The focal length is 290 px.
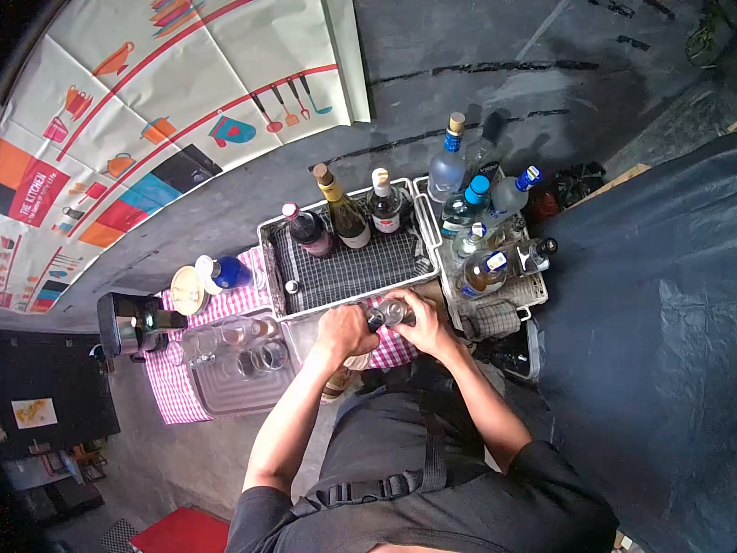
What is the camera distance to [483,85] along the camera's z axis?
39.0cm

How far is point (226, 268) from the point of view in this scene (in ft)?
2.05

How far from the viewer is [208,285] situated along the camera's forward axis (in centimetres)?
77.8

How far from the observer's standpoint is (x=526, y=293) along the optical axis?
2.189ft

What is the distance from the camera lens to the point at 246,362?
0.76m

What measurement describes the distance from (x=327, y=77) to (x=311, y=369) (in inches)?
16.70

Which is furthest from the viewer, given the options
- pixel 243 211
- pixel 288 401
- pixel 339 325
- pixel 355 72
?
pixel 243 211

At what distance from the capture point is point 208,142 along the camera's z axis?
0.37m

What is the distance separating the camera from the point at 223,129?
1.168ft

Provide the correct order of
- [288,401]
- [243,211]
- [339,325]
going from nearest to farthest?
1. [288,401]
2. [339,325]
3. [243,211]

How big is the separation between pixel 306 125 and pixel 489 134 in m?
0.35

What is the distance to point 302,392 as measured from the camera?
0.39 metres

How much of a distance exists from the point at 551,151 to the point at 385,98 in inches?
24.67

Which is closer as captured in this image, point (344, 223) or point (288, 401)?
point (288, 401)

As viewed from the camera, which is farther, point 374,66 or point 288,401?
point 288,401

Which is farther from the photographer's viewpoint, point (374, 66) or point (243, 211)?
point (243, 211)

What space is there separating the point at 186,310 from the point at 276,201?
1.671 feet

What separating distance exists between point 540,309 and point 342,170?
71.4 centimetres

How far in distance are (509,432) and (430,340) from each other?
0.21m

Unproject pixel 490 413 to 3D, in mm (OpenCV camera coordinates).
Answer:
(196, 227, 397)

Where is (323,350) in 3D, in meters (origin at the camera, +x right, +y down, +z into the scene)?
(-0.069, 0.113, 0.421)

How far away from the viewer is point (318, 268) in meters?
0.74

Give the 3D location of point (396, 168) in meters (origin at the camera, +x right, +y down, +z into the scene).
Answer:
(0.064, -0.258, 0.645)
